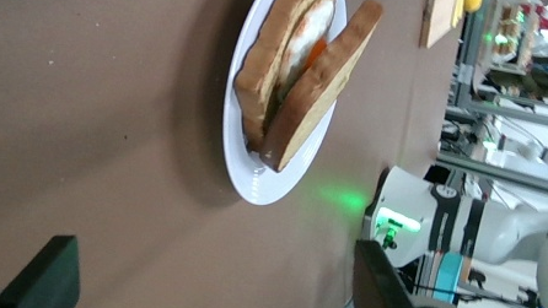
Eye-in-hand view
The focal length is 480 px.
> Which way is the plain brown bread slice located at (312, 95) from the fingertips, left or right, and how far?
Best guess: 2.2 inches right.
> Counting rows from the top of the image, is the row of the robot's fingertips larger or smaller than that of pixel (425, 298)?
The row number is smaller for the robot's fingertips.
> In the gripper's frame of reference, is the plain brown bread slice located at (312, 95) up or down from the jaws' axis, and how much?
Move 1.6 inches up.
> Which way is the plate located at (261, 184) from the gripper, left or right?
Right, no doubt.
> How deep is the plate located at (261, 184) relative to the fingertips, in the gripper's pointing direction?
About 9.3 inches, forward only.
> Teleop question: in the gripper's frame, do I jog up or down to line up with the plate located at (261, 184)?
You'd move down.
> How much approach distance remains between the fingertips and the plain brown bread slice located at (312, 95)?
Around 6.9 inches to go.
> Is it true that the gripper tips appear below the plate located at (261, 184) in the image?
Yes.
